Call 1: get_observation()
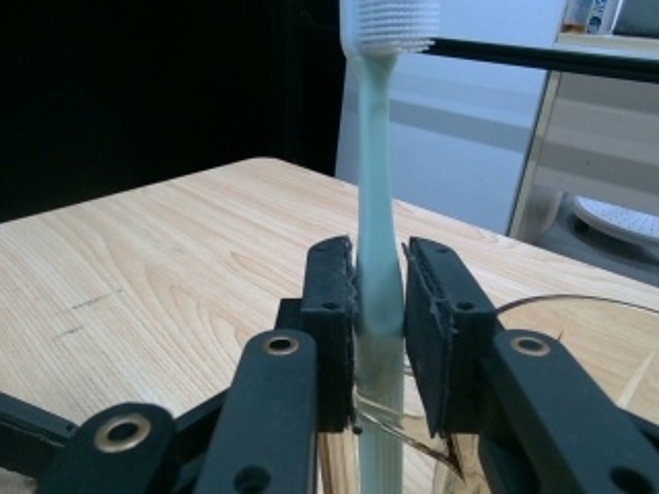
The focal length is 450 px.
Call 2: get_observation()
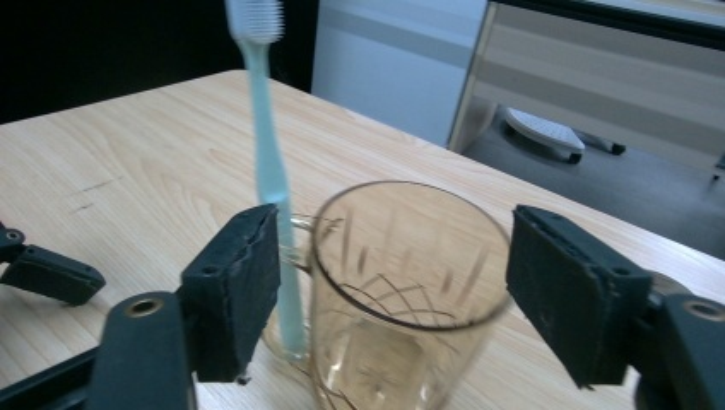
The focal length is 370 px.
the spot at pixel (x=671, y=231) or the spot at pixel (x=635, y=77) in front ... the spot at pixel (x=635, y=77)
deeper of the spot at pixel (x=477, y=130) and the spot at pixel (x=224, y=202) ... the spot at pixel (x=477, y=130)
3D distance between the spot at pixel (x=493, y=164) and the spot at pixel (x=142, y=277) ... 156.5 cm
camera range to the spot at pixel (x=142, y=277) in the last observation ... 22.8 cm
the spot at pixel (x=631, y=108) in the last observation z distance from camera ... 113.2 cm
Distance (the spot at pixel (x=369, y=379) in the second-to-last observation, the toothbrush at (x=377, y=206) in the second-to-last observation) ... 4.0 cm
